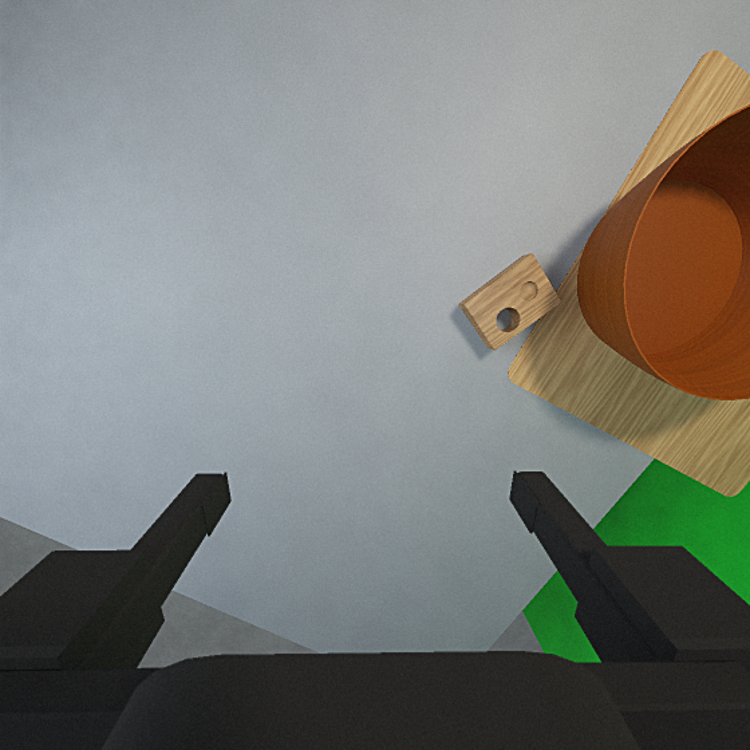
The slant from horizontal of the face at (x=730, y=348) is 73°.
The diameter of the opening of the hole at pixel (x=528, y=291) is 19 mm.
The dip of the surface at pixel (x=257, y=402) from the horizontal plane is 0°.
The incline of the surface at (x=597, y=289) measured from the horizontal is 75°.
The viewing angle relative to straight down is 13°.
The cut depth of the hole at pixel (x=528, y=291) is 4 mm.
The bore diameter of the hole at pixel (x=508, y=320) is 25 mm.
